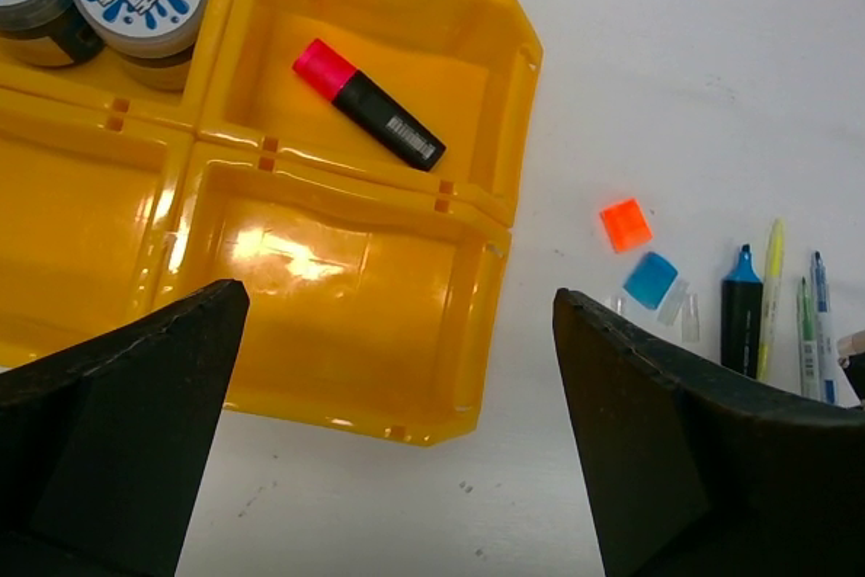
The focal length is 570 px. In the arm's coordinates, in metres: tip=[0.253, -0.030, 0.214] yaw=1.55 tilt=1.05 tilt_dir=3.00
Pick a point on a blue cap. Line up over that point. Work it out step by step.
Blue cap: pixel (653, 275)
Spot straight below the gripper: (336, 309)
Gap right in the picture ≈ 0.212 m
Gap up in the picture ≈ 0.025 m
Picture right, in the arm's axes = (cos(yaw), sin(yaw)) = (cos(1.55), sin(1.55)) = (0.021, 1.000)
Picture up, in the arm's axes = (-sin(yaw), cos(yaw)) = (-1.000, 0.021)
Move = gap right × picture right + gap up × picture up = 0.212 × (0.021, 1.000) + 0.025 × (-1.000, 0.021) = (-0.021, 0.213) m
New position = tip + move = (0.253, -0.030) + (-0.021, 0.213) = (0.232, 0.183) m
Length of the move = √((-0.021)² + 0.213²) = 0.214 m
Lined up already (within 0.02 m)? 0.214 ≥ 0.02, so no
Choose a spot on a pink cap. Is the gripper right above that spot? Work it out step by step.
Pink cap: pixel (323, 69)
Spot straight below the gripper: (336, 309)
Gap right in the picture ≈ -0.015 m
Gap up in the picture ≈ 0.143 m
Picture right, in the arm's axes = (cos(yaw), sin(yaw)) = (cos(1.55), sin(1.55)) = (0.021, 1.000)
Picture up, in the arm's axes = (-sin(yaw), cos(yaw)) = (-1.000, 0.021)
Move = gap right × picture right + gap up × picture up = -0.015 × (0.021, 1.000) + 0.143 × (-1.000, 0.021) = (-0.143, -0.012) m
New position = tip + move = (0.253, -0.030) + (-0.143, -0.012) = (0.110, -0.042) m
Length of the move = √((-0.143)² + (-0.012)²) = 0.144 m
Lined up (within 0.02 m)? 0.144 ≥ 0.02, so no
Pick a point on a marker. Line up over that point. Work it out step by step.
Marker: pixel (743, 289)
Spot straight below the gripper: (336, 309)
Gap right in the picture ≈ 0.276 m
Gap up in the picture ≈ 0.017 m
Picture right, in the arm's axes = (cos(yaw), sin(yaw)) = (cos(1.55), sin(1.55)) = (0.021, 1.000)
Picture up, in the arm's axes = (-sin(yaw), cos(yaw)) = (-1.000, 0.021)
Move = gap right × picture right + gap up × picture up = 0.276 × (0.021, 1.000) + 0.017 × (-1.000, 0.021) = (-0.011, 0.276) m
New position = tip + move = (0.253, -0.030) + (-0.011, 0.276) = (0.242, 0.246) m
Length of the move = √((-0.011)² + 0.276²) = 0.276 m
Lined up already (within 0.02 m)? 0.276 ≥ 0.02, so no
